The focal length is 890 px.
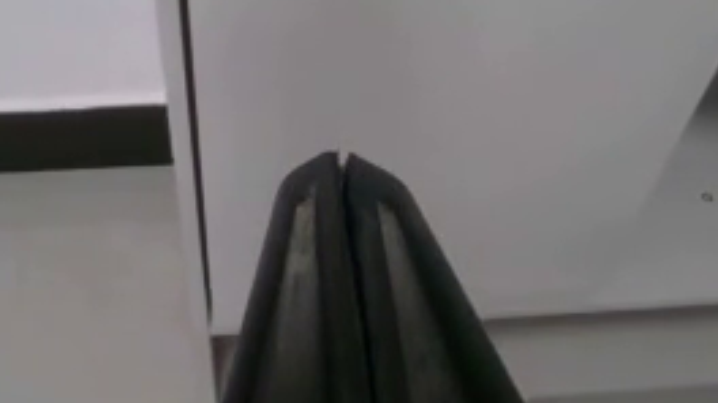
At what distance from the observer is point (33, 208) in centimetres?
64.4

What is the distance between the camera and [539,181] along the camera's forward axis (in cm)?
41.7

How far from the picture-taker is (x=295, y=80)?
34.2 cm

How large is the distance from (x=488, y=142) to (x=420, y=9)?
8.5 centimetres

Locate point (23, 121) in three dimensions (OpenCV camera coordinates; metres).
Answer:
(-0.248, -0.059, 0.624)

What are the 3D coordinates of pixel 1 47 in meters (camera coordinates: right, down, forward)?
(-0.247, -0.106, 0.585)

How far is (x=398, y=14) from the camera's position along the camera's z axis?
326mm

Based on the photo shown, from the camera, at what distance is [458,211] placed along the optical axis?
0.42 m

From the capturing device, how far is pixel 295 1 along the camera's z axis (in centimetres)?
31.2

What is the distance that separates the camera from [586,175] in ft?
1.38

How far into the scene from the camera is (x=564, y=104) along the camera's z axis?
37.9 cm

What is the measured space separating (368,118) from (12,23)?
326 mm

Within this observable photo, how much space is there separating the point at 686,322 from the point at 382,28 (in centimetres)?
41.3

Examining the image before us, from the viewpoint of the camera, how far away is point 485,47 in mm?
346

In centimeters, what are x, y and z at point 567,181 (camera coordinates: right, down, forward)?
(9.4, -0.9, 42.1)

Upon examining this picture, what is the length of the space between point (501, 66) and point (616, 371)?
1.124 feet
